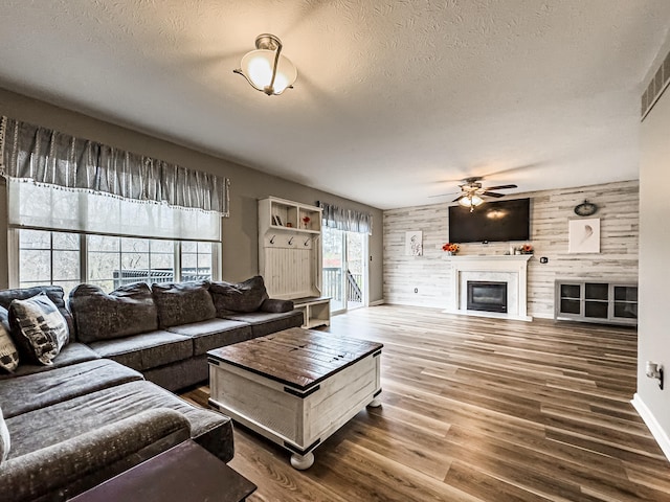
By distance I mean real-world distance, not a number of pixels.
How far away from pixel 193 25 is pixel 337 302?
217 inches

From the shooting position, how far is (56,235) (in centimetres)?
265

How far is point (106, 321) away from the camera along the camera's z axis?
2.48 metres

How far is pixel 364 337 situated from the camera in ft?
14.1

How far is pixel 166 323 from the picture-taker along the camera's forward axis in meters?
2.89

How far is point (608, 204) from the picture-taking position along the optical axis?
5.16m

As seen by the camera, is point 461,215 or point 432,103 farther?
point 461,215

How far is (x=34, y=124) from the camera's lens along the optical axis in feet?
7.86

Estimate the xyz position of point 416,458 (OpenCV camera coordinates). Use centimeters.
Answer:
(46, 119, 172)

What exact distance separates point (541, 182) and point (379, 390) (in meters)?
4.71

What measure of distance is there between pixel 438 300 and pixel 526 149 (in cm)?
409

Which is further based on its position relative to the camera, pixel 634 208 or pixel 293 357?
pixel 634 208

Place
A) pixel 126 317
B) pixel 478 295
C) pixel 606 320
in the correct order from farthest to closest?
pixel 478 295
pixel 606 320
pixel 126 317

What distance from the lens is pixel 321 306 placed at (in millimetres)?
5105

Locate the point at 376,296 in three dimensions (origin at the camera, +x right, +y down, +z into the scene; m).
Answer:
(1.02, 1.12, 7.37)

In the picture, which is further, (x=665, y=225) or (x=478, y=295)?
(x=478, y=295)

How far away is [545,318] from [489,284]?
110 centimetres

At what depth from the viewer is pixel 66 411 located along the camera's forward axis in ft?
4.48

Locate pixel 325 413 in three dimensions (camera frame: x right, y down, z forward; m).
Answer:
(-0.06, 0.98, 1.81)

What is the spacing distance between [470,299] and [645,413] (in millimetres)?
4205

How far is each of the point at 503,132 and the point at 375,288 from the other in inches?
191

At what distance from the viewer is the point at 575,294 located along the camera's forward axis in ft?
16.9

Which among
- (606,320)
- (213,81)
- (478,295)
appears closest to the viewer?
(213,81)
